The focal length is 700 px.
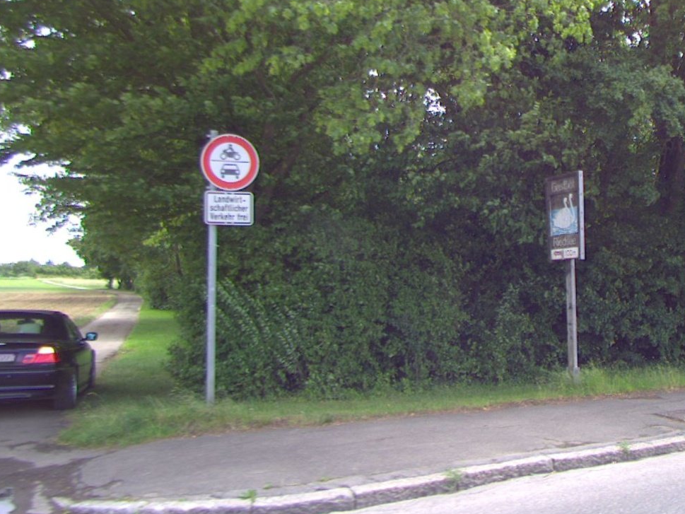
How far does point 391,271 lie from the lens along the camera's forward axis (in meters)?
11.7

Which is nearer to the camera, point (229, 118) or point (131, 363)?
point (229, 118)

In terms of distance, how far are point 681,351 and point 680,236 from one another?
2224 mm

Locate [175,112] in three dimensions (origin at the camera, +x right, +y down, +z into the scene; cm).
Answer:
(-194, -166, 891)

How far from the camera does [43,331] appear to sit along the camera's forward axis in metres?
10.2

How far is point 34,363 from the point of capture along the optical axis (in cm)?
973

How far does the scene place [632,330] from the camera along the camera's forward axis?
40.8 ft

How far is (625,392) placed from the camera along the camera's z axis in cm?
856

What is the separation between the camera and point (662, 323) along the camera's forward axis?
12.8m

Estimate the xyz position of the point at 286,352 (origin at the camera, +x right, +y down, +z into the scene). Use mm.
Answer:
(-779, 1334, 10393)

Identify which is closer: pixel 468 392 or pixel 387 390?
pixel 468 392

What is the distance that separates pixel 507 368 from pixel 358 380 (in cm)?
301

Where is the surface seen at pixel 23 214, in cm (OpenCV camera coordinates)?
(-1524, -196, 3756)

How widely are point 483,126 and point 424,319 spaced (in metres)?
3.56

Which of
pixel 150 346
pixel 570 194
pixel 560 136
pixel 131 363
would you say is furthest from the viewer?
pixel 150 346

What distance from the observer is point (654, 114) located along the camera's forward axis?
9333mm

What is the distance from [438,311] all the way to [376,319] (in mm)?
1180

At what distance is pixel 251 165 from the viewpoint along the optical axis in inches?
317

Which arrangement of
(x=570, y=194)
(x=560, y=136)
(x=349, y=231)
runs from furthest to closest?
(x=349, y=231) > (x=560, y=136) > (x=570, y=194)

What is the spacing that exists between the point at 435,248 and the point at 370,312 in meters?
1.43

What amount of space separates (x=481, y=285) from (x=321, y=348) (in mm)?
4915

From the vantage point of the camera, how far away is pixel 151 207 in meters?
11.0

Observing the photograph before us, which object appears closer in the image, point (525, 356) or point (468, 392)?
point (468, 392)
